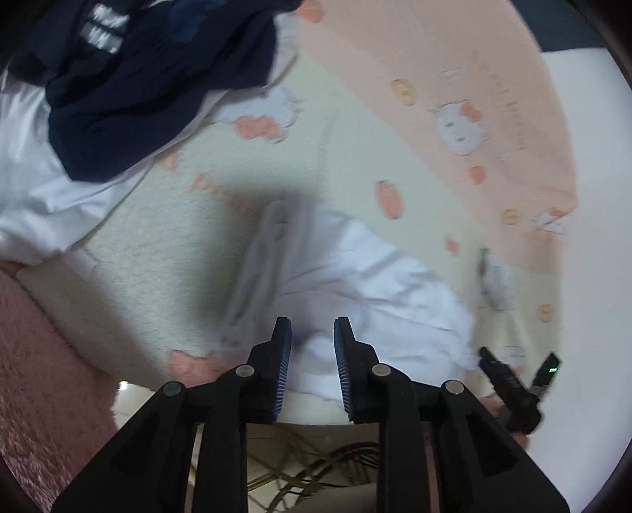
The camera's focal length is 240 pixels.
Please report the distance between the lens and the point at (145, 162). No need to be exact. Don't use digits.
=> one hundred forty millimetres
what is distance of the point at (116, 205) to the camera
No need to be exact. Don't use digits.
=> one hundred twenty-nine millimetres
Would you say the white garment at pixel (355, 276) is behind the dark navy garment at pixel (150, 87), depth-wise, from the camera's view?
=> yes
